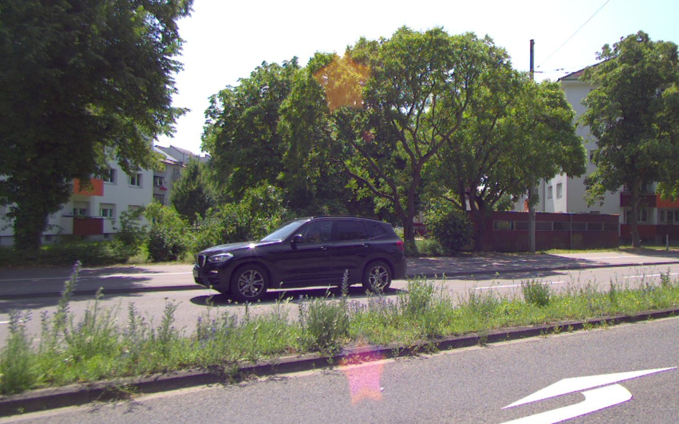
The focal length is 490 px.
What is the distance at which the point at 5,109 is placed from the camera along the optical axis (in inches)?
556

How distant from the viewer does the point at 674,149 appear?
26883 millimetres

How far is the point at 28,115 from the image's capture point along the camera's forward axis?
14.8m

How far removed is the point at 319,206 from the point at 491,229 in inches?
440

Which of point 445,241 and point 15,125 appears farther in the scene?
point 445,241

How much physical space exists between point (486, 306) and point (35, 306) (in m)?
7.39

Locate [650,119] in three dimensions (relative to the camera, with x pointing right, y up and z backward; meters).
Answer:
(19.40, 5.52, -29.62)

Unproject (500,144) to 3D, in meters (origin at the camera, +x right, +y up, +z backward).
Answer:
(7.14, 2.86, -21.48)

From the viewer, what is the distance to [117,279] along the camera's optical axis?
12.1 metres

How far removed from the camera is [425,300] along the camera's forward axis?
5.89m

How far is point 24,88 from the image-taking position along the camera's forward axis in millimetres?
14324

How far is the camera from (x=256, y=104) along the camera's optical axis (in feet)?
99.5

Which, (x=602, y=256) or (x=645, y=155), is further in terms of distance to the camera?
(x=645, y=155)

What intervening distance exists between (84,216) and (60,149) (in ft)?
70.4

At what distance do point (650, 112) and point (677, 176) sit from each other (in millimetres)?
6123

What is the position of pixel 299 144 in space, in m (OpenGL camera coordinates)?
(-1.64, 2.74, -21.09)

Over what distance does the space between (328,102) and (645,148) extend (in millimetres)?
19656

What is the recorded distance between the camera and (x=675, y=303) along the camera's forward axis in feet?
26.3

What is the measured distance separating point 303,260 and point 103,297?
3883 mm

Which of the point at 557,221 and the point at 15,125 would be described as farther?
the point at 557,221

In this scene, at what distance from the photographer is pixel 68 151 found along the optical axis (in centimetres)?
1548

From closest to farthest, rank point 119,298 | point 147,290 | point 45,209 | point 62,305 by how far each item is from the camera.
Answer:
point 62,305, point 119,298, point 147,290, point 45,209

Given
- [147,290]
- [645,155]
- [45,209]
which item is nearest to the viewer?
[147,290]
